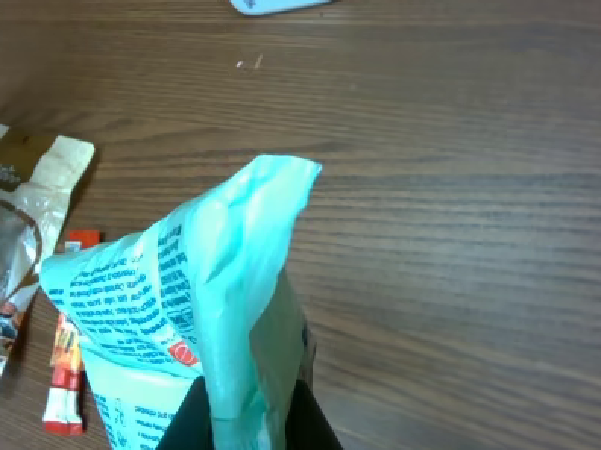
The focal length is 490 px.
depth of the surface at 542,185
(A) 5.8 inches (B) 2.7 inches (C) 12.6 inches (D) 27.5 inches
(C)
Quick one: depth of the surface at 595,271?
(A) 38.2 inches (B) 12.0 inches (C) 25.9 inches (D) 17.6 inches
(B)
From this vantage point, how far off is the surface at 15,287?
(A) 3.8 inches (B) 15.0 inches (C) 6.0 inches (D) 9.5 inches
(B)
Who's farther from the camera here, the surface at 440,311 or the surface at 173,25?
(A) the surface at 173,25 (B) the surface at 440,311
(A)
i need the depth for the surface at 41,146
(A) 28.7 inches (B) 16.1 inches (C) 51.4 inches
(B)
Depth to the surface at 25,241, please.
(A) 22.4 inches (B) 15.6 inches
(B)
